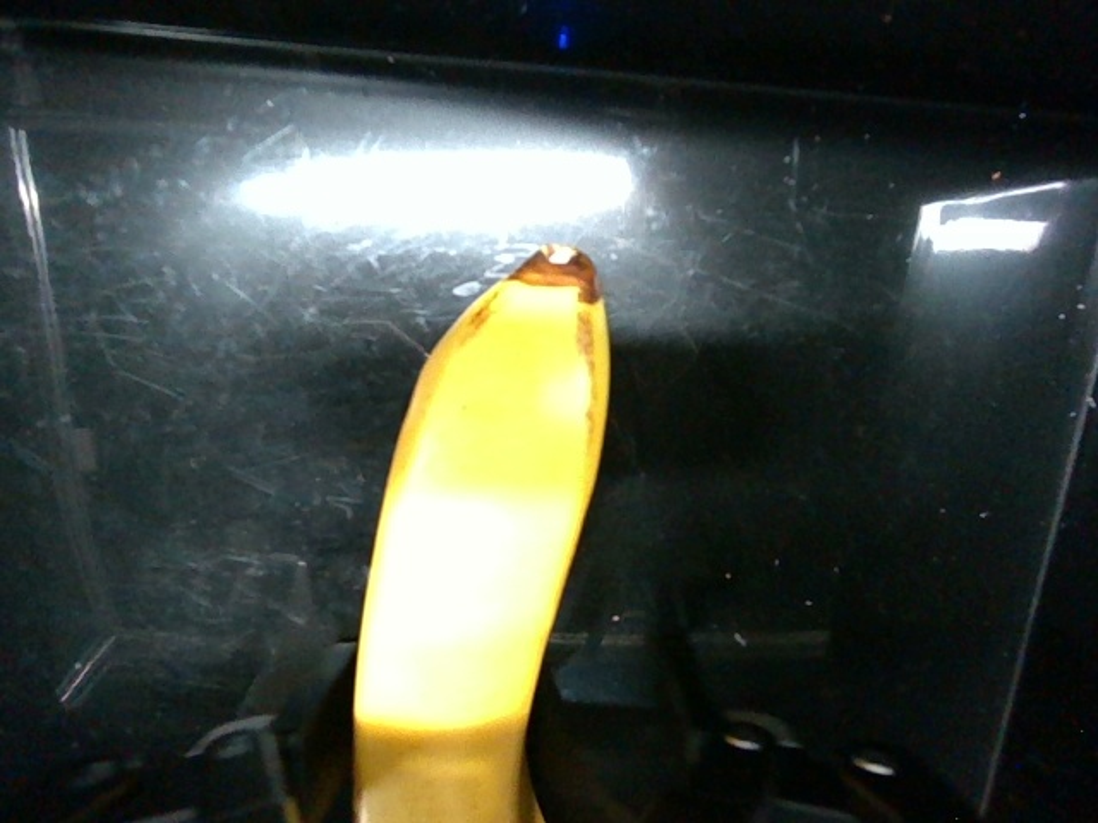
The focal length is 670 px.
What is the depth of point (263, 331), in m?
0.14
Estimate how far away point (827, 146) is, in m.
0.13
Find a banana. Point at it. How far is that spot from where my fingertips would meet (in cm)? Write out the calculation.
Where the fingertips would meet: at (512, 670), depth ≈ 16.4 cm
Banana: at (493, 470), depth ≈ 10.6 cm
Forward = object depth − fingertip depth = 10.6 − 16.4 = -5.8 cm
Right of the fingertips ≈ 0.1 cm
Down from the fingertips ≈ -5.4 cm
Straight-line distance = √(forward² + right² + down²) = √((-5.8)² + 0.1² + (-5.4)²) = 7.9 cm
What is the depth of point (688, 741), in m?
0.12
